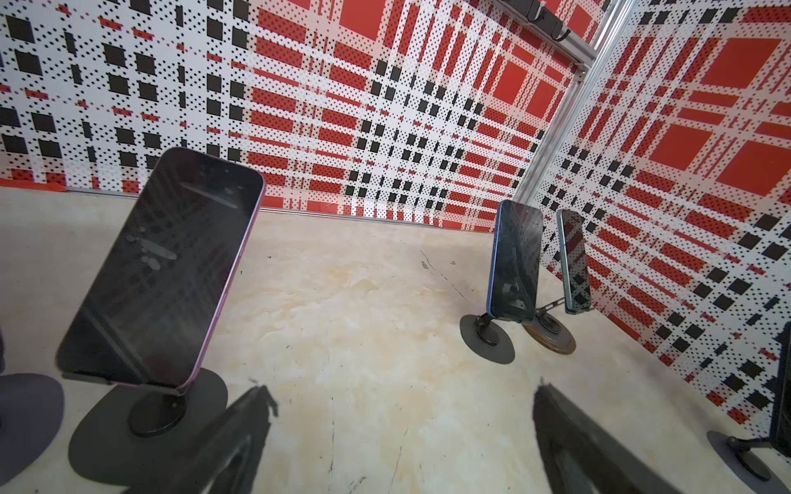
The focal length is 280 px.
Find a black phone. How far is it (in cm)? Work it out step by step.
Pixel: (569, 220)
Opposite edges: (568, 210), (579, 312)
Apparent span = √((579 − 568)² + (312 − 210)²) = 103 px
True span ≈ 14.9 cm
Distance = focal length × true span / apparent span = 280 × 14.9 / 103 = 40.5 cm
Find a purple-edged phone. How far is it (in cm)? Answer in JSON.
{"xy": [138, 335], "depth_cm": 16.8}
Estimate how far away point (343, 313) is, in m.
0.354
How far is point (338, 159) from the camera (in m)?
0.578
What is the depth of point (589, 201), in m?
0.688
